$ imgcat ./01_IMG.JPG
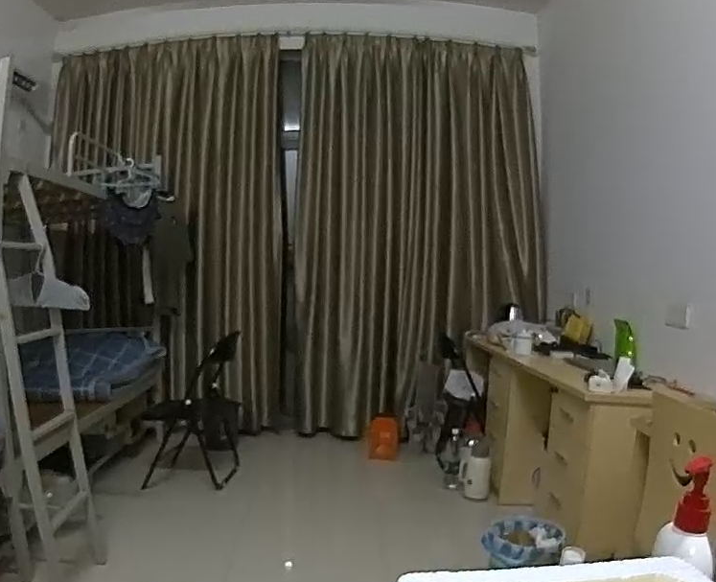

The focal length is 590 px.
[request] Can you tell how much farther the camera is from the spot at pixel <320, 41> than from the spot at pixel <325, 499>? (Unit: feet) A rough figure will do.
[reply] 4 feet.
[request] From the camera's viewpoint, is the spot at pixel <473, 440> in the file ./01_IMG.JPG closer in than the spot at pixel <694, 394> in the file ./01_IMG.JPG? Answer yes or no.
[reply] No.
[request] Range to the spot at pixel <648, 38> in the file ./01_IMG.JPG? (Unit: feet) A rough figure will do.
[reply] 8 feet.
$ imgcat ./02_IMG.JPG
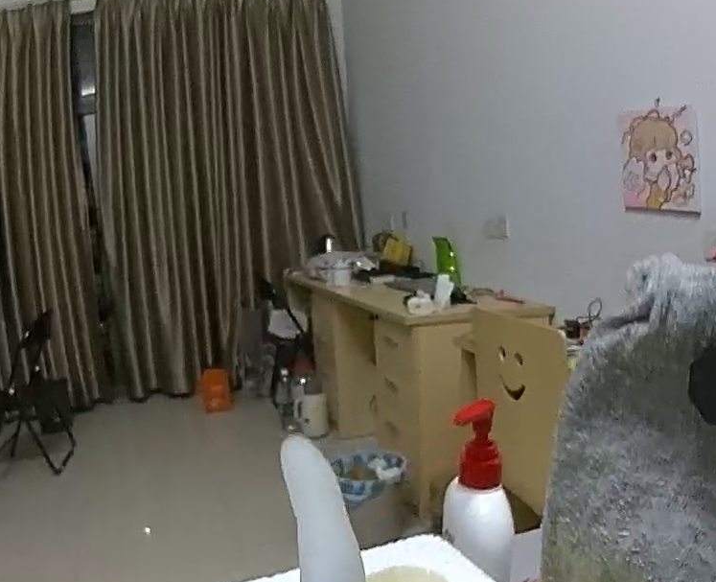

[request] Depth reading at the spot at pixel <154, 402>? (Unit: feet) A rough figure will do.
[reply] 12 feet.
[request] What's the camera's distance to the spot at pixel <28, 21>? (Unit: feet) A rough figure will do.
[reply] 10 feet.
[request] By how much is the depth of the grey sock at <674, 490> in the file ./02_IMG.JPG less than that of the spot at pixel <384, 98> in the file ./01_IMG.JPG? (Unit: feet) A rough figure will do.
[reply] 12 feet.
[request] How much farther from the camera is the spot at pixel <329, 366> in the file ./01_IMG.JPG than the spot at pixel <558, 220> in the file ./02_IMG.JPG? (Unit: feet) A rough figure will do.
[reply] 6 feet.
